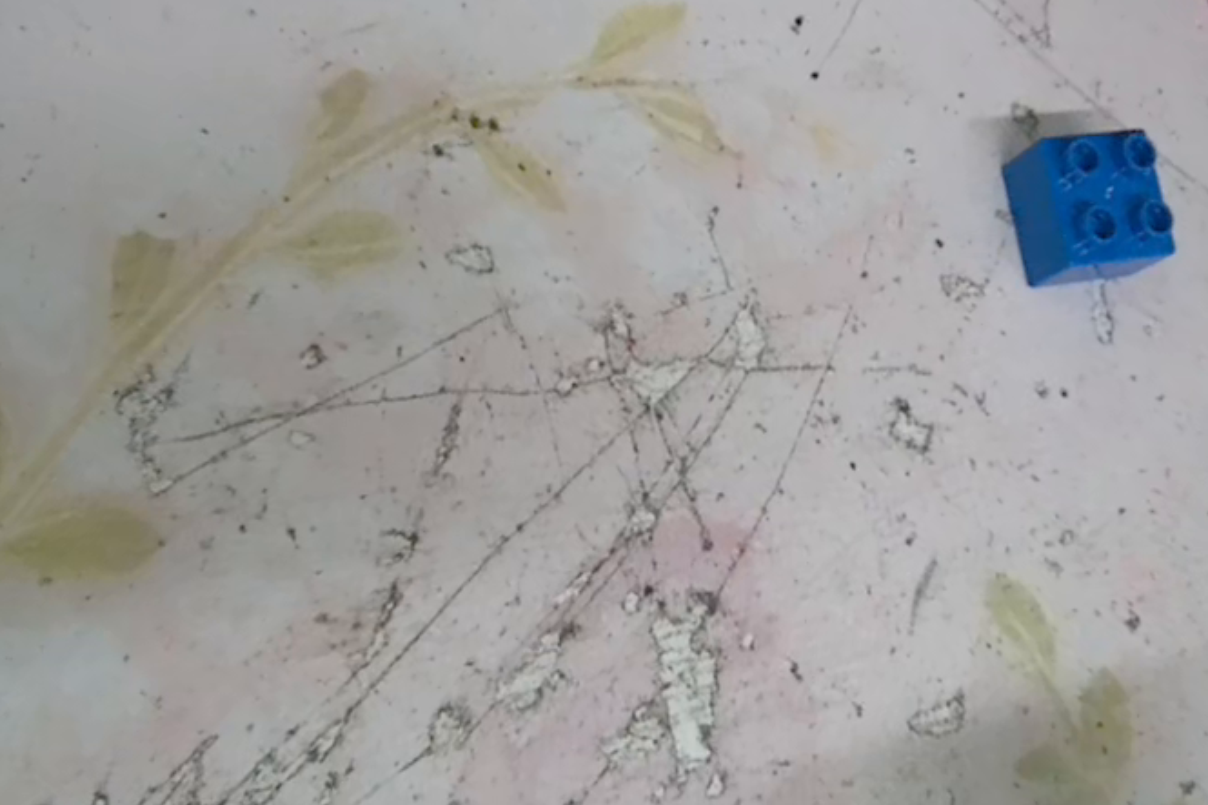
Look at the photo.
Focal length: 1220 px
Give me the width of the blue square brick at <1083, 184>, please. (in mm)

37 mm

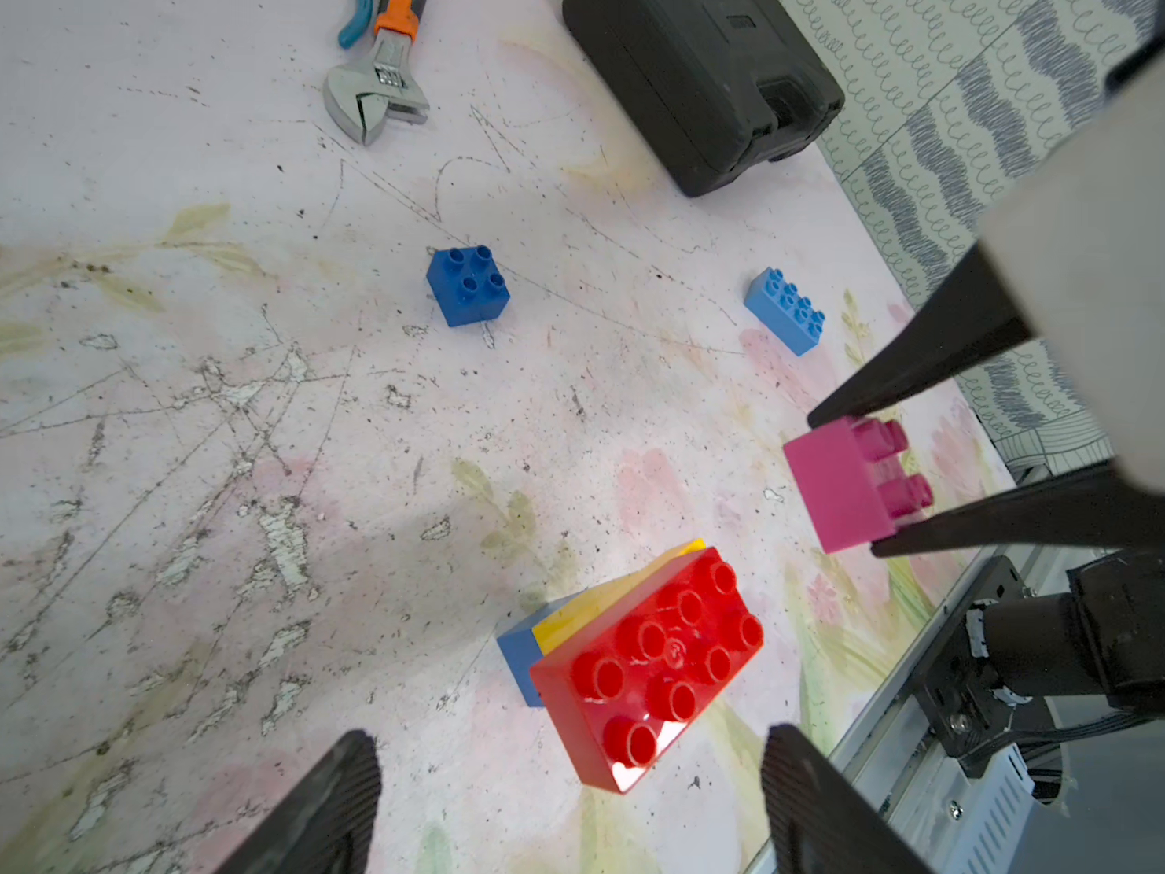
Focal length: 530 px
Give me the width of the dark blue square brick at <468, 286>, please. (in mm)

34 mm

